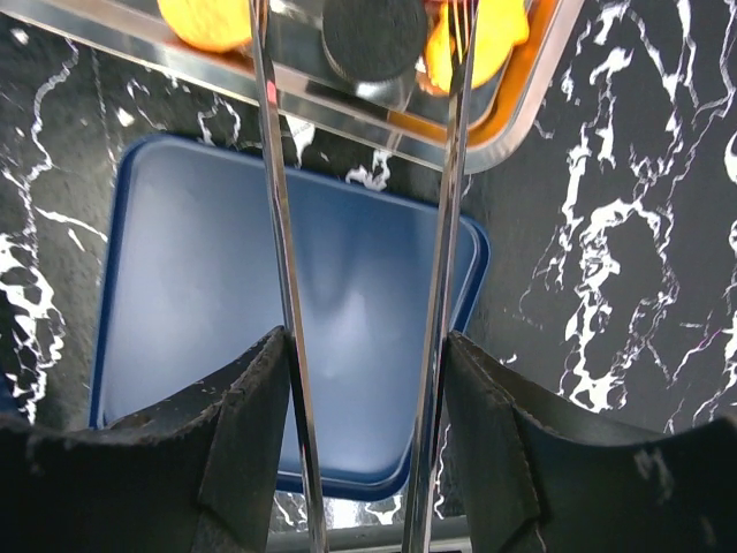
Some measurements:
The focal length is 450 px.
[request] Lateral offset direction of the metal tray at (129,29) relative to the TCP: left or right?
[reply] Left.
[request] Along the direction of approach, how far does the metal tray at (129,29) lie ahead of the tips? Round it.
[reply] 0.12 m.
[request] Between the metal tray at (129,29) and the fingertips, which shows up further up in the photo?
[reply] The metal tray at (129,29).
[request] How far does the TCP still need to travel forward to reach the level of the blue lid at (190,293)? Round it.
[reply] 0.07 m.
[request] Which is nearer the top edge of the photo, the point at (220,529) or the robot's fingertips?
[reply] The robot's fingertips.
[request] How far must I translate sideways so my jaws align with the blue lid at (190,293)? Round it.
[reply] Left: 0.09 m.
